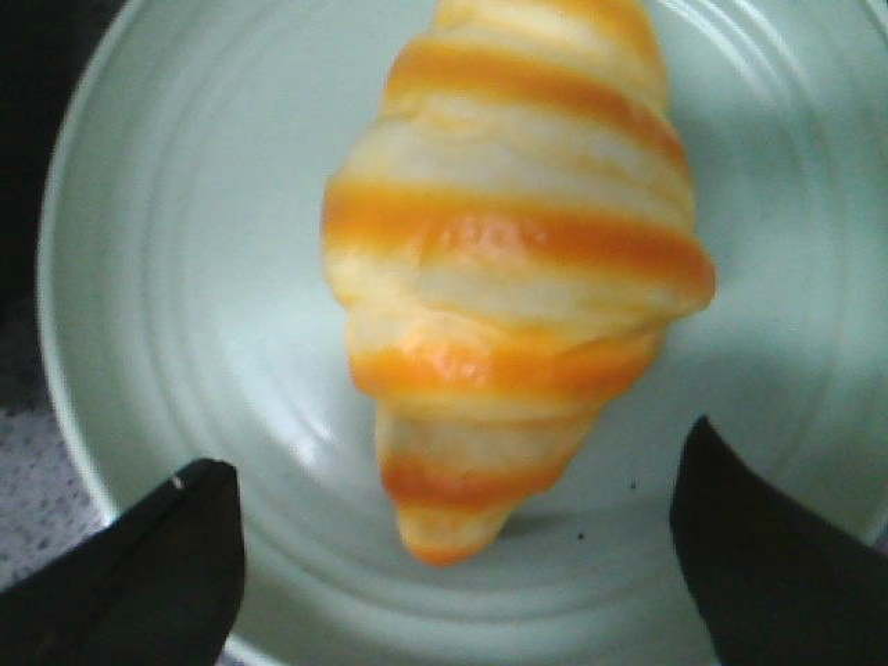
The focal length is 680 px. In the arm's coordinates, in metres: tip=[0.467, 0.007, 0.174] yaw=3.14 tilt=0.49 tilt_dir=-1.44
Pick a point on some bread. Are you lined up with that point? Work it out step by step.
Bread: at (514, 253)
Spot straight below the gripper: (464, 489)
Gap right in the picture ≈ 0.011 m
Gap up in the picture ≈ 0.043 m
Picture right, in the arm's axes = (cos(yaw), sin(yaw)) = (cos(3.14), sin(3.14)) = (-1.000, 0.002)
Picture up, in the arm's axes = (-sin(yaw), cos(yaw)) = (-0.002, -1.000)
Move = gap right * picture right + gap up * picture up = 0.011 * (-1.000, 0.002) + 0.043 * (-0.002, -1.000) = (-0.011, -0.043) m
Target = tip + move = (0.467, 0.007) + (-0.011, -0.043) = (0.456, -0.036) m
Distance to move = sqrt((-0.011)^2 + (-0.043)^2) = 0.044 m
Lined up (within 0.02 m)? 0.044 >= 0.02, so no
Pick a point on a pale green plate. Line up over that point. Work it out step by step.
Pale green plate: at (192, 319)
Spot straight below the gripper: (464, 489)
Gap right in the picture ≈ -0.068 m
Gap up in the picture ≈ 0.039 m
Picture right, in the arm's axes = (cos(yaw), sin(yaw)) = (cos(3.14), sin(3.14)) = (-1.000, 0.002)
Picture up, in the arm's axes = (-sin(yaw), cos(yaw)) = (-0.002, -1.000)
Move = gap right * picture right + gap up * picture up = -0.068 * (-1.000, 0.002) + 0.039 * (-0.002, -1.000) = (0.068, -0.039) m
Target = tip + move = (0.467, 0.007) + (0.068, -0.039) = (0.535, -0.032) m
Distance to move = sqrt(0.068^2 + (-0.039)^2) = 0.078 m
Lined up already (within 0.02 m)? 0.078 >= 0.02, so no
